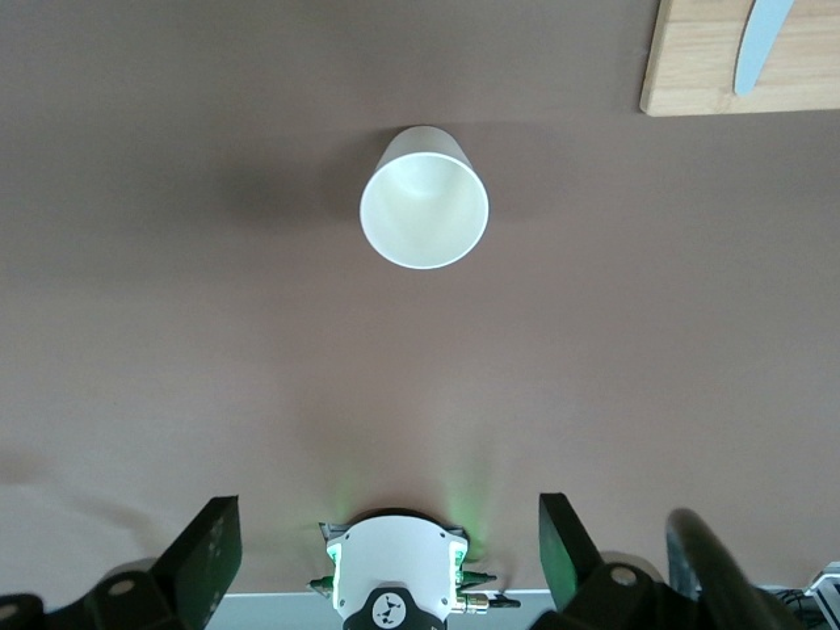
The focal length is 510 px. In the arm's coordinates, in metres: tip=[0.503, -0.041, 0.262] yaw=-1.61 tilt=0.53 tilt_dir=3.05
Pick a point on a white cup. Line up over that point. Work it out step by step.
White cup: pixel (424, 197)
Going straight down, the gripper lands at: (412, 183)
Offset right in the image ~ 0.008 m
Offset up in the image ~ -0.010 m
Image right, in the arm's axes = (cos(yaw), sin(yaw)) = (cos(-1.61), sin(-1.61)) = (-0.039, -0.999)
Image up, in the arm's axes = (-sin(yaw), cos(yaw)) = (0.999, -0.039)
Move = offset right * image right + offset up * image up = 0.008 * (-0.039, -0.999) + (-0.010) * (0.999, -0.039) = (-0.010, -0.008) m
Target = tip + move = (0.503, -0.041) + (-0.010, -0.008) = (0.493, -0.049) m
Distance to move = sqrt((-0.010)**2 + (-0.008)**2) = 0.013 m
Lined up before the move (within 0.02 m)? 0.013 < 0.02, so yes
